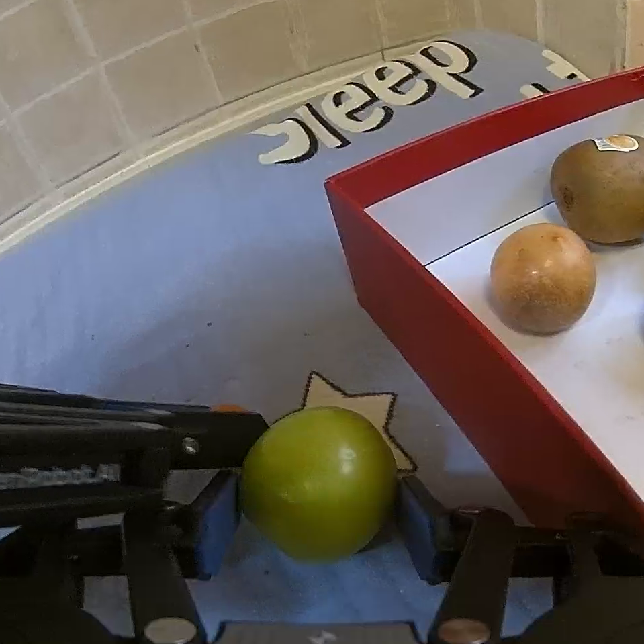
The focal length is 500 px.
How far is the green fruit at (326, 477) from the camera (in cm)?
13.5
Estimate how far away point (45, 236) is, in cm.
33.7
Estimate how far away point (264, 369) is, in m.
0.22
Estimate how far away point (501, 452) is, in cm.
15.4
